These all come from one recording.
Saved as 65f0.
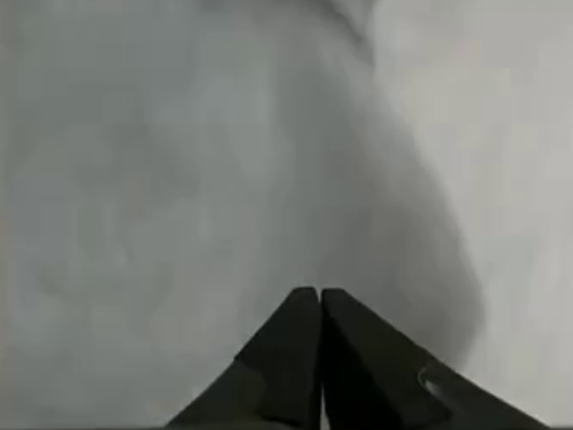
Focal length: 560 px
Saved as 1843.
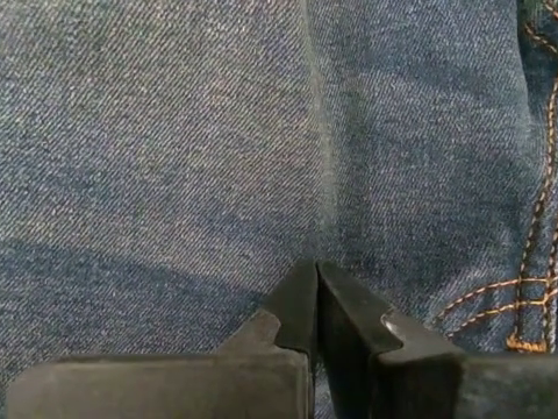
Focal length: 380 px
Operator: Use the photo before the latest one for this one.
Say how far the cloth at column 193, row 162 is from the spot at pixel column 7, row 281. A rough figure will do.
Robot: ~7 centimetres.
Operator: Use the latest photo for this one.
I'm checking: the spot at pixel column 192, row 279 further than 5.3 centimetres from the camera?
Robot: Yes.
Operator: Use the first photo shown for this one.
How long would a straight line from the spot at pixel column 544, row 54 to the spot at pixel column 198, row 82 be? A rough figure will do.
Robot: ~13 centimetres.
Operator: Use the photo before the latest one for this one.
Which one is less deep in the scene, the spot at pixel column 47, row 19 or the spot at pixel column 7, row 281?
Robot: The spot at pixel column 7, row 281.
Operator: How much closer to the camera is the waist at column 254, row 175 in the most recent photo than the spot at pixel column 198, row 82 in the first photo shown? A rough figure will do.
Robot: 9 centimetres.
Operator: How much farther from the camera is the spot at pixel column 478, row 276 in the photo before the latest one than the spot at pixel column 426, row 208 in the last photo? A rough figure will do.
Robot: 6 centimetres.
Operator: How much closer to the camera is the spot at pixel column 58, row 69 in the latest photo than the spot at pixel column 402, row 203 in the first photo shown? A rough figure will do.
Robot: 9 centimetres.
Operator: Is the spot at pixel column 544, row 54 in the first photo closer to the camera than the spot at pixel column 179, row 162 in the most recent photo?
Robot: No.
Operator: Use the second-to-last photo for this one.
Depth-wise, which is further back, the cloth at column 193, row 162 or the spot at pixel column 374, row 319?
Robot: The cloth at column 193, row 162.
